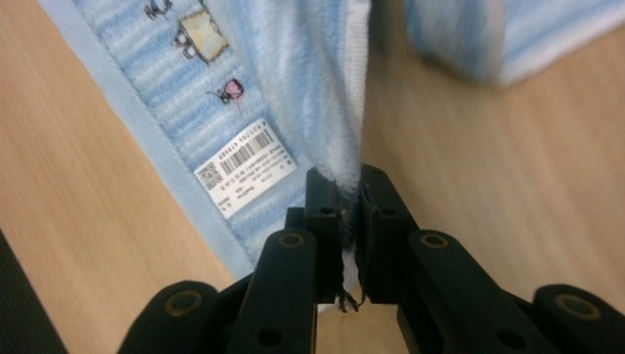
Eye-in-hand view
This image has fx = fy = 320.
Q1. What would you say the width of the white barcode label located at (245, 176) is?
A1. 2.7 centimetres.

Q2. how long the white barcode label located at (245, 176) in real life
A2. 4.1 centimetres.

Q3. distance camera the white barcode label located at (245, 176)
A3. 14.6 centimetres.

